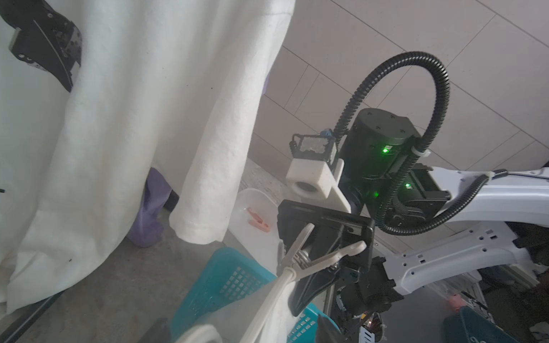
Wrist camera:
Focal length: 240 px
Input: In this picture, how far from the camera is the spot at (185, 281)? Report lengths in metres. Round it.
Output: 0.43 metres.
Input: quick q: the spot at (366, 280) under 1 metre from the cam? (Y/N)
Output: Y.
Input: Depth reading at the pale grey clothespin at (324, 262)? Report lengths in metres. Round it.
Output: 0.21 metres.
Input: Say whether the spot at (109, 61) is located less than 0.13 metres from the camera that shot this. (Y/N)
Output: N.
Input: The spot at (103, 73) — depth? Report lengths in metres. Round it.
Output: 0.18 metres.
